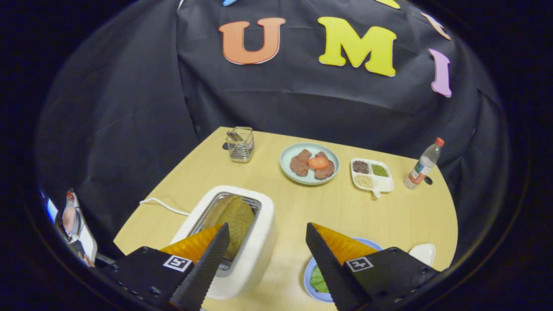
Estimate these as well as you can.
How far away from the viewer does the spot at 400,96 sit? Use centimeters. Roughly 52.4 centimeters.
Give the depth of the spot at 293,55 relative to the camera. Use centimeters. The depth is 55.6 centimeters.
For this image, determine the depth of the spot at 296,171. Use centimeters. Around 49.7 centimeters.
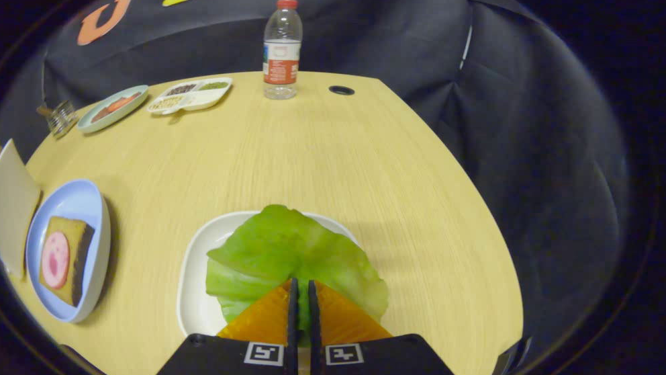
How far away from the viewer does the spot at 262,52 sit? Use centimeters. Roughly 53.2 centimeters.
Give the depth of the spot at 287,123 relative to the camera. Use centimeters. The depth is 31.9 centimeters.
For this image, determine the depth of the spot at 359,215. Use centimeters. Around 21.8 centimeters.
